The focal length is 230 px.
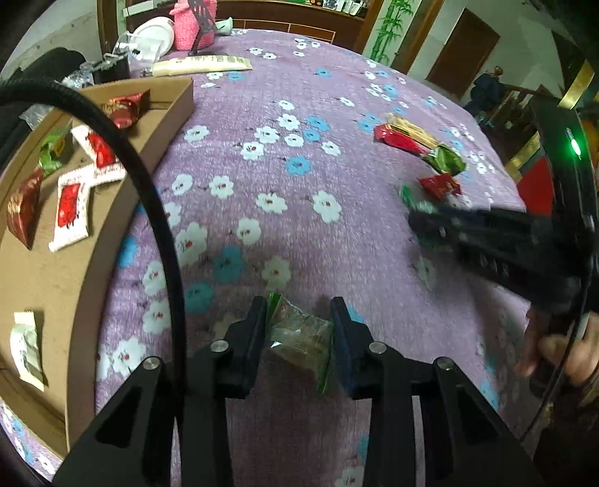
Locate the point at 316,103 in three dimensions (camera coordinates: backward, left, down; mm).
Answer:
(-238, -24, -173)

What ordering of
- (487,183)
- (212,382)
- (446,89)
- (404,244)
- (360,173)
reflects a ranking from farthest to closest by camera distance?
1. (446,89)
2. (487,183)
3. (360,173)
4. (404,244)
5. (212,382)

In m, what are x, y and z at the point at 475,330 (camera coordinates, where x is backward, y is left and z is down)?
(-0.149, -0.158, 0.074)

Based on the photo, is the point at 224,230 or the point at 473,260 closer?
the point at 473,260

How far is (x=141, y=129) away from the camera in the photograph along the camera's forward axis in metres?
0.16

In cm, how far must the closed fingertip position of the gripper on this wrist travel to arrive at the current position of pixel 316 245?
4.3

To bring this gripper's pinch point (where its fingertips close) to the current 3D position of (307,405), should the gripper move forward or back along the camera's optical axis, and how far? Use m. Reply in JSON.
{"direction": "back", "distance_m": 0.024}

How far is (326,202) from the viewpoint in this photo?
0.17 metres

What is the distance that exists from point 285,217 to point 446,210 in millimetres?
125

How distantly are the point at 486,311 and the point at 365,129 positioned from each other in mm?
236

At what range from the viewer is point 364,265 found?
15.4 cm

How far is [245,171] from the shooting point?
16.7 centimetres

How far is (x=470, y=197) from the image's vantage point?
0.23 m

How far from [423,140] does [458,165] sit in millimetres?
63

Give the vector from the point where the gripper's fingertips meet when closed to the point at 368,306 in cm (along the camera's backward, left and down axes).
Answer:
(-1.1, -4.7, 0.4)

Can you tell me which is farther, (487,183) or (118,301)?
(487,183)

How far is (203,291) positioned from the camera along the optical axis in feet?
0.40

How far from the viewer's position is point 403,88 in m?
0.33

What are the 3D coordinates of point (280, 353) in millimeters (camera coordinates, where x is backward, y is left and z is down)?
(-116, 9, 58)

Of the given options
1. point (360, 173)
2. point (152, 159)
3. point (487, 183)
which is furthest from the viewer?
point (487, 183)

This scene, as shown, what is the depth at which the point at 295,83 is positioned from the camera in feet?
0.82

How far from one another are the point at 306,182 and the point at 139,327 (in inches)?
6.04

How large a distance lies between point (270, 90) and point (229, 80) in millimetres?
59

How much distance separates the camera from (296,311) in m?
0.12

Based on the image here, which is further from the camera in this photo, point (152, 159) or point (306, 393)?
point (152, 159)

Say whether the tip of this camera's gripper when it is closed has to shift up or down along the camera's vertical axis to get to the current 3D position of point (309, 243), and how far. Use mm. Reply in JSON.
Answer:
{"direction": "up", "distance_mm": 37}

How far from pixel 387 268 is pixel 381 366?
0.320 feet
